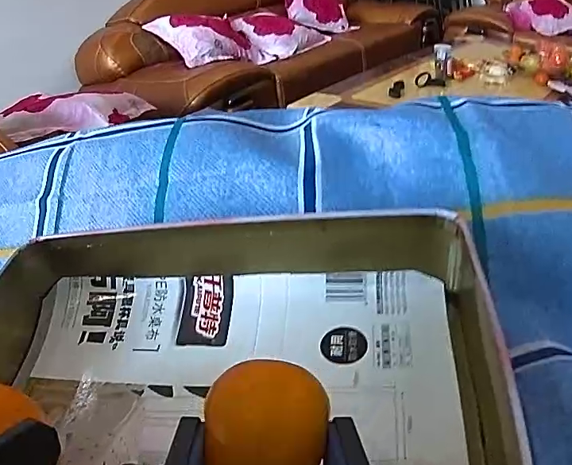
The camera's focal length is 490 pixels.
(1) Please give distance of pixel (424, 296) from pixel (557, 362).
(A) 0.096 m
(B) 0.064 m
Solution: (B)
(2) Pixel (289, 9) from pixel (133, 14), distance?
(A) 0.887 m
(B) 0.485 m
Solution: (A)
(3) Guess how far pixel (237, 102) is from the lens.
(A) 1.881 m
(B) 3.266 m
(C) 1.083 m
Solution: (A)
(4) How far away does pixel (86, 187) sit from the point where this was shot?
(A) 0.753 m
(B) 0.372 m
(C) 0.529 m
(D) 0.261 m
Solution: (D)
